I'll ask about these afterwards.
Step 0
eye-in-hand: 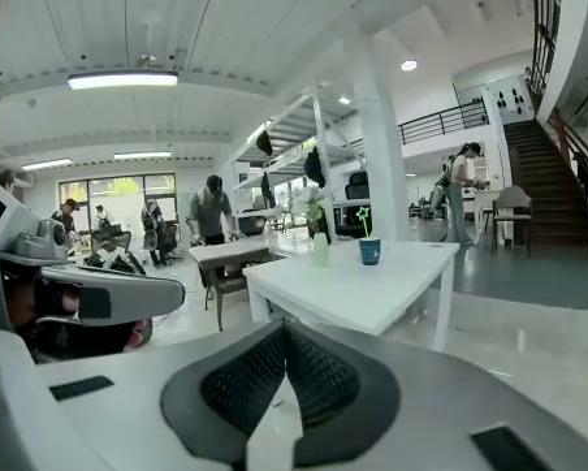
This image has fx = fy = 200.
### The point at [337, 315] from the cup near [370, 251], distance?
1.2 ft.

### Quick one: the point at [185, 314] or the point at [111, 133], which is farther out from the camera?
The point at [111, 133].

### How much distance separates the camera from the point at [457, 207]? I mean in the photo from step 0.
8.6 ft.

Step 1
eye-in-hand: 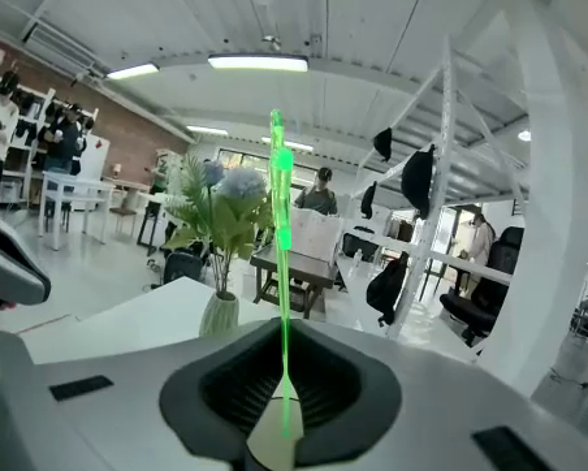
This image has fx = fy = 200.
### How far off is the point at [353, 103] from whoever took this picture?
9.8 ft.

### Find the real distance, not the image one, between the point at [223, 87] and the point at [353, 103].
8.5 ft.

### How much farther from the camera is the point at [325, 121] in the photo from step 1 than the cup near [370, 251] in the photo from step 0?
10.4 ft.

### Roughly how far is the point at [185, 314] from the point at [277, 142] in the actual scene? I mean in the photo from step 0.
8.7 ft.

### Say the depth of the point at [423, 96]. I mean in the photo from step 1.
3.1 ft.

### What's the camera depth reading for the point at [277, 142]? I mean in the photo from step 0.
8.2 ft.

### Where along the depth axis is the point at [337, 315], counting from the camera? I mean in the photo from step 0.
1.5 ft.

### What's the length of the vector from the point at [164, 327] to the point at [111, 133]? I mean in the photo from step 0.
14.1 ft.

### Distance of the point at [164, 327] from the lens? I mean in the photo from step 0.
6.5 ft.

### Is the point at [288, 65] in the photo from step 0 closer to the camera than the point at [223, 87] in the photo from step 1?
Yes.

